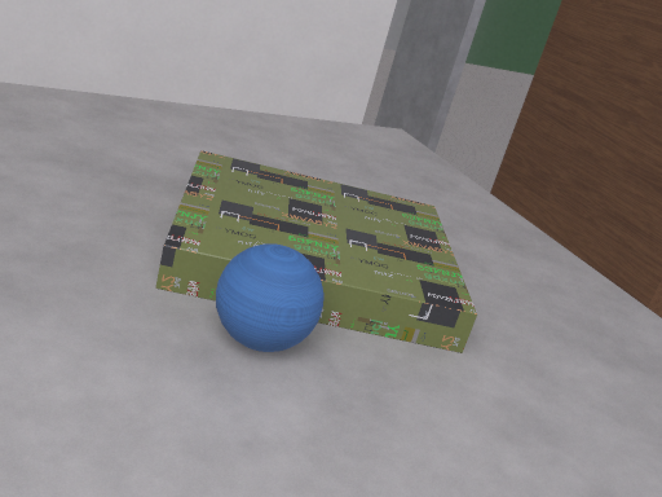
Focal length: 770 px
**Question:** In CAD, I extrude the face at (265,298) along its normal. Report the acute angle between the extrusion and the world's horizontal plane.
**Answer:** 27 degrees.

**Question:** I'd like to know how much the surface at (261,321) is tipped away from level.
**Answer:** 88 degrees.

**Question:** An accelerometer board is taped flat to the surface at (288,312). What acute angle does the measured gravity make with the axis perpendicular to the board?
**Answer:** 74 degrees.

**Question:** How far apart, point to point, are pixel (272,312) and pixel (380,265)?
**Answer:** 6 inches.

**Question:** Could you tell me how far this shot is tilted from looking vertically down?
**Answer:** 66 degrees.

